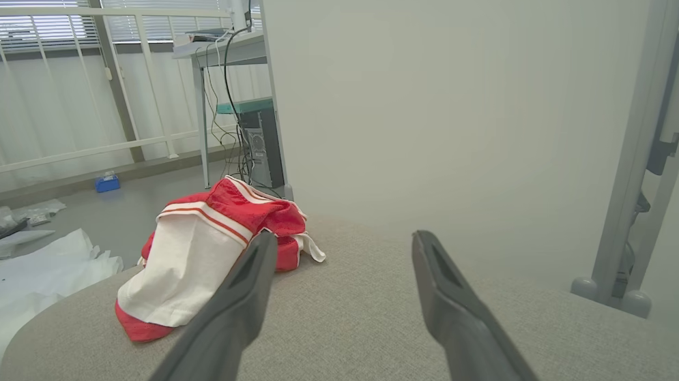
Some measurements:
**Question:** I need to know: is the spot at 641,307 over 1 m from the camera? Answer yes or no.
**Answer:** No

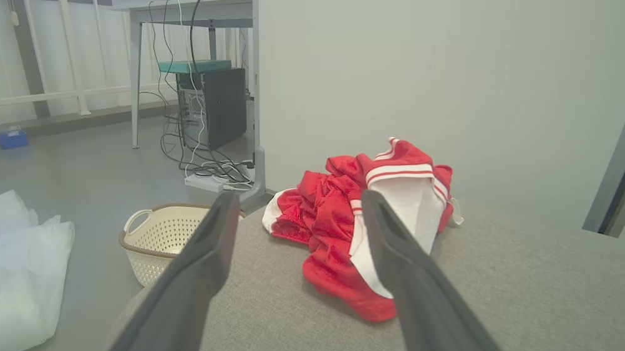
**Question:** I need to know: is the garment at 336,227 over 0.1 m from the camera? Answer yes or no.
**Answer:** Yes

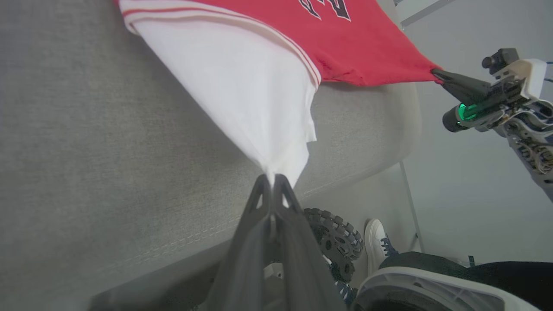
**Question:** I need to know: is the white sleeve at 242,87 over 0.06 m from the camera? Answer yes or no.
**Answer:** Yes

